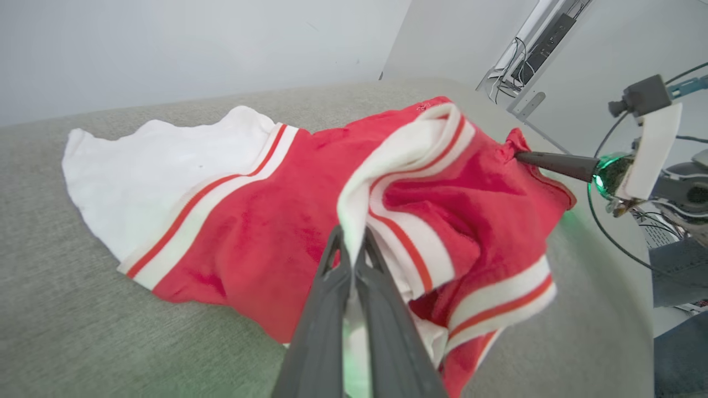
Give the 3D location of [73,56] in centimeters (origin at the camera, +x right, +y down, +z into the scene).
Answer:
(-29.5, -14.5, 27.2)

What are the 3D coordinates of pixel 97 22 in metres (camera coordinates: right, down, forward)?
(-0.264, -0.177, 0.268)

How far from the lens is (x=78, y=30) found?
262 mm

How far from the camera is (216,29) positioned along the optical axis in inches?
13.61

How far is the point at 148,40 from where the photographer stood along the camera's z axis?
1.009ft

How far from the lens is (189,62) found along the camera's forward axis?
0.353m

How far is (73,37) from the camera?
263 mm

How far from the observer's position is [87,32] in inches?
10.53

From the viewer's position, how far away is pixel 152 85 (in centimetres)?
34.2

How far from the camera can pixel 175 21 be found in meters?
0.313

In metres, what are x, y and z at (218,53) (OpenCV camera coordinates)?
(-0.182, -0.190, 0.369)

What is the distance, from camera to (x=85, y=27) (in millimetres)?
264
